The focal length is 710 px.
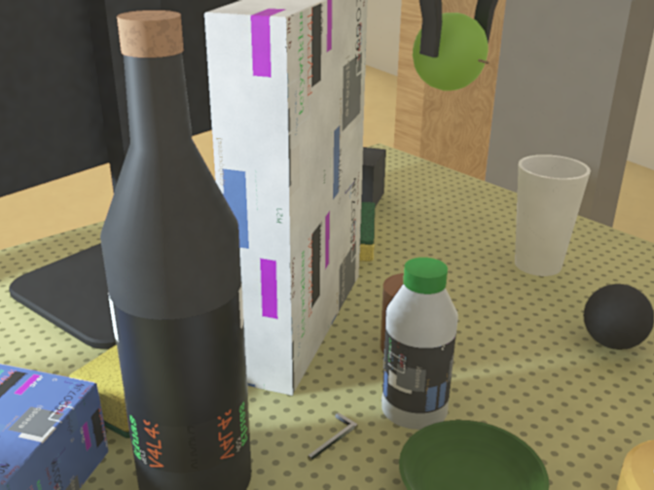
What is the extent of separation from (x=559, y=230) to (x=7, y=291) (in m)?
0.547

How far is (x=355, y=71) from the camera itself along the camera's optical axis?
0.600 meters

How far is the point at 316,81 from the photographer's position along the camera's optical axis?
50.2 cm

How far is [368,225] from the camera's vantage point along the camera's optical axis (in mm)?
777

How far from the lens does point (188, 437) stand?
41.8 centimetres

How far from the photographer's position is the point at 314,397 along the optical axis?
556mm

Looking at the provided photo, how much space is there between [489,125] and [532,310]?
6.075ft

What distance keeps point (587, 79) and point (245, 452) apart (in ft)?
4.321

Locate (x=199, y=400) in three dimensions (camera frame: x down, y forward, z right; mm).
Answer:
(89, 408, -73)

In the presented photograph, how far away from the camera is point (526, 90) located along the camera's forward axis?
164.5 cm

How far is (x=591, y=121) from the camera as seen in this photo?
154.1 cm

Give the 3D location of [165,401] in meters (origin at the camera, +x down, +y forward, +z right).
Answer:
(0.089, 0.405, -0.092)

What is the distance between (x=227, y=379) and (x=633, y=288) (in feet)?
1.212

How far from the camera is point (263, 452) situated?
1.646 ft

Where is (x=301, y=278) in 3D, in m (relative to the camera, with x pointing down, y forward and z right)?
(0.025, 0.535, -0.019)

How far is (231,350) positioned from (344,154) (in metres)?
0.246

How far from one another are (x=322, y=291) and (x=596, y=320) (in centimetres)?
23.1

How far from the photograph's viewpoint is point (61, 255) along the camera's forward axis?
76.4cm
